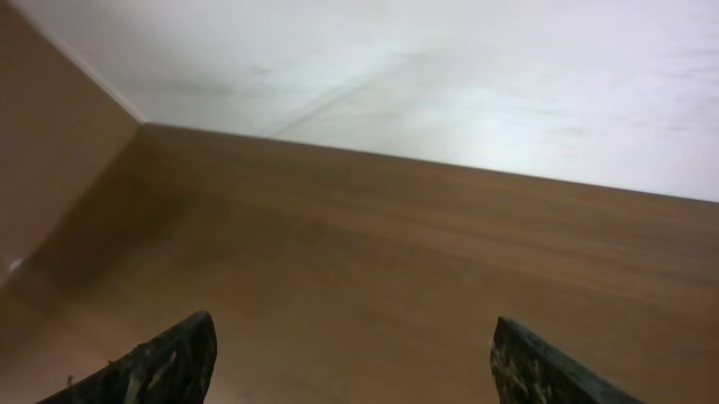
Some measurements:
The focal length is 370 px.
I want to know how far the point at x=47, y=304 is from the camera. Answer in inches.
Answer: Estimated at 26.7 in.
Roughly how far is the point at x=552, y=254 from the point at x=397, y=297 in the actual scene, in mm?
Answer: They're about 204 mm apart.
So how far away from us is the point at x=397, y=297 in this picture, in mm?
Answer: 486 mm.
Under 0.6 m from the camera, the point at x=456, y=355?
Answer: Yes
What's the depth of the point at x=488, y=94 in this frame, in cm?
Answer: Maybe 43.9 cm.
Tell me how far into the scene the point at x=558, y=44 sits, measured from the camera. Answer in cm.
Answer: The point at x=558, y=44 sits about 35.4 cm away.
